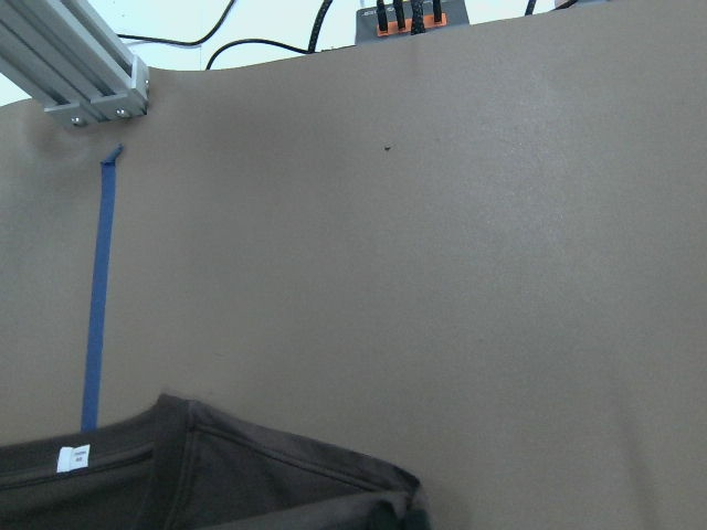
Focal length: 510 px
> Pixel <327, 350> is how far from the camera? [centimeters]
The camera is 28.4 cm from pixel <327, 350>.
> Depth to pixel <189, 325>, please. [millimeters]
Close to 302 mm.
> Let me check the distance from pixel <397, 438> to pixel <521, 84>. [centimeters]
My estimate is 22.5 cm.
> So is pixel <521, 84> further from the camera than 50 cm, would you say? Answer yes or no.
no
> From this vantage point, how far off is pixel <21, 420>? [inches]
It's 11.8 in away.
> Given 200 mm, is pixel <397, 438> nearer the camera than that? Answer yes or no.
no
